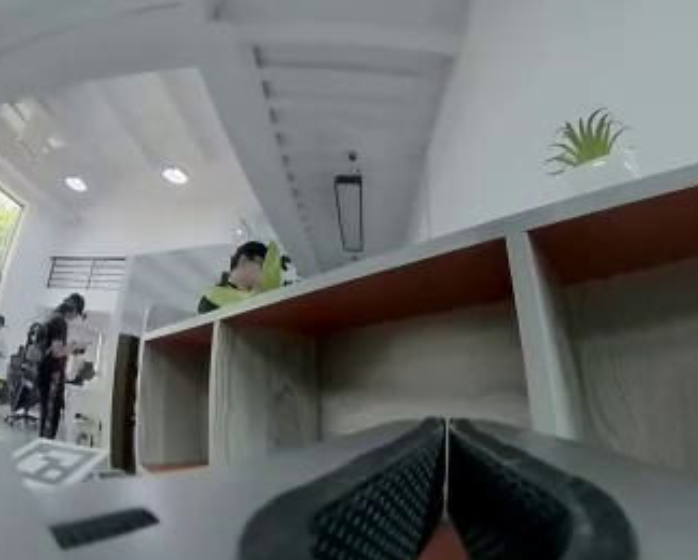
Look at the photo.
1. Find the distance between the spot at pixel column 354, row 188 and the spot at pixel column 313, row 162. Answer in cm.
51.9 centimeters
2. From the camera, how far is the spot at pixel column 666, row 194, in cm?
9.5 centimeters
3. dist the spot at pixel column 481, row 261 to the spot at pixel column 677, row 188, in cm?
11.4 centimeters
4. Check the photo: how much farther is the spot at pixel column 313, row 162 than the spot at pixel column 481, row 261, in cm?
231.2 centimeters
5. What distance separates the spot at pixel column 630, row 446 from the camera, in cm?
16.5 centimeters
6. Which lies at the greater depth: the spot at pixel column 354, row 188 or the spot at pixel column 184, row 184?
The spot at pixel column 184, row 184
